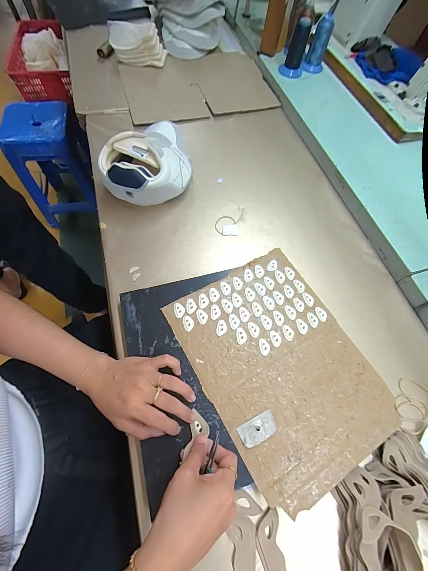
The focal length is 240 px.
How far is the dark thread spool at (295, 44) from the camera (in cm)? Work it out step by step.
Edge pixels: (310, 18), (286, 77)
Real size ≈ 17.9 cm
Size in pixels = √((310 - 286)² + (77 - 18)²) = 64 px
Distance = focal length × real size / size in pixels = 240 × 17.9 / 64 = 67.1 cm
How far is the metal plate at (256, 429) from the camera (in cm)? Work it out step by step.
Edge pixels: (240, 440), (274, 421)
Real size ≈ 5.3 cm
Size in pixels = √((274 - 240)² + (440 - 421)²) = 39 px
Distance = focal length × real size / size in pixels = 240 × 5.3 / 39 = 32.6 cm
